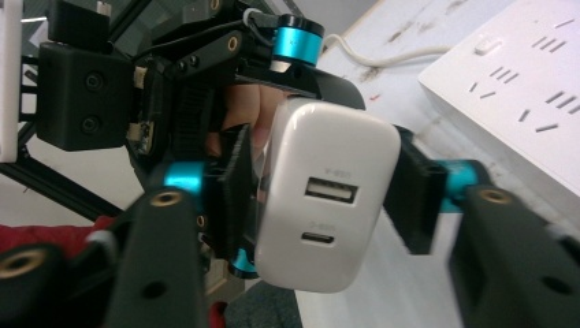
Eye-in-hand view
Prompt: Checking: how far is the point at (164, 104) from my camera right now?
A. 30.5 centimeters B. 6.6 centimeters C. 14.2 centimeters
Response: C.

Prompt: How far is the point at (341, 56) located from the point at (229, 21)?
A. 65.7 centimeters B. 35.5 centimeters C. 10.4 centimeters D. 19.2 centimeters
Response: B.

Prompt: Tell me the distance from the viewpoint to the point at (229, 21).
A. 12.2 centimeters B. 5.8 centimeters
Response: A.

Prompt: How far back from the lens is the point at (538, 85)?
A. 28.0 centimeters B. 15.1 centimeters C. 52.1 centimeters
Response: B.

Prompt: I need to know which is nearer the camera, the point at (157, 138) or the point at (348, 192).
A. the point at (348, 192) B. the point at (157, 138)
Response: A.

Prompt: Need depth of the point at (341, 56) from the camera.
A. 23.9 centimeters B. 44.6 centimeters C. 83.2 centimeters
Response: B.

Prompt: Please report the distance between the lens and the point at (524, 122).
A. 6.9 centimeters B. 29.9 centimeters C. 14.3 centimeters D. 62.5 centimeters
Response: C.

